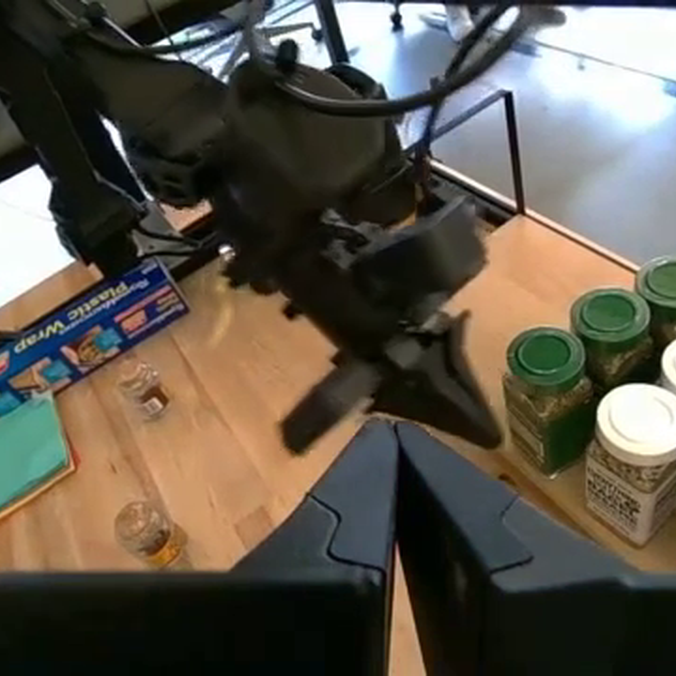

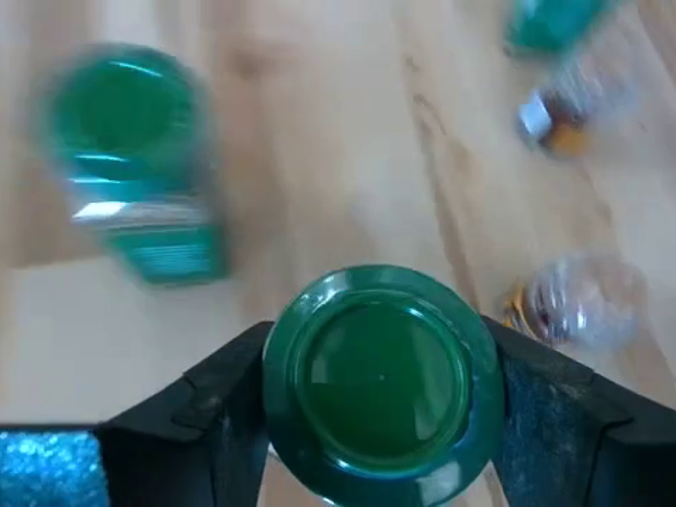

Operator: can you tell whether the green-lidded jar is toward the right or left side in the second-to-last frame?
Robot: Right.
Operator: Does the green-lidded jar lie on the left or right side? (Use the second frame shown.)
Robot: Left.
